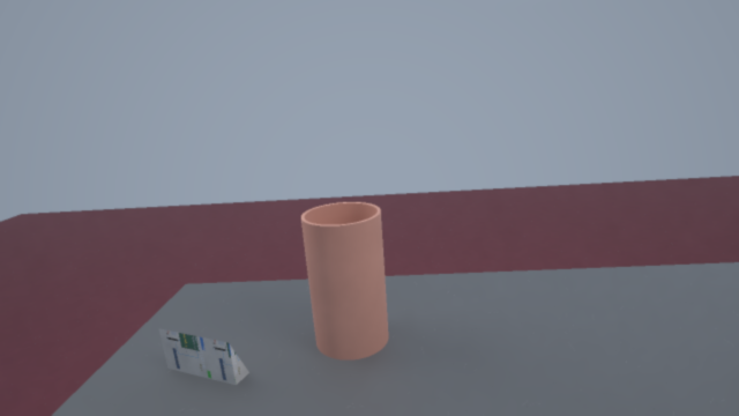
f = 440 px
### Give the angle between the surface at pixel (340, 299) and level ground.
90°

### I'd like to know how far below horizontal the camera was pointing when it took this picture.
16°

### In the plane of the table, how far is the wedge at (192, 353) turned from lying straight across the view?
22°

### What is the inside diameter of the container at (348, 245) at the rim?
9 cm

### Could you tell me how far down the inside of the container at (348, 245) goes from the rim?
18 cm

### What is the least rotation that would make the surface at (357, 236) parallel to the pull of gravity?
0°

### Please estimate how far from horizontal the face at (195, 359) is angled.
90°

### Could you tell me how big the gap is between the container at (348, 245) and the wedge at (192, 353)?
9 cm

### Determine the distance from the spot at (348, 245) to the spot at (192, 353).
24 cm

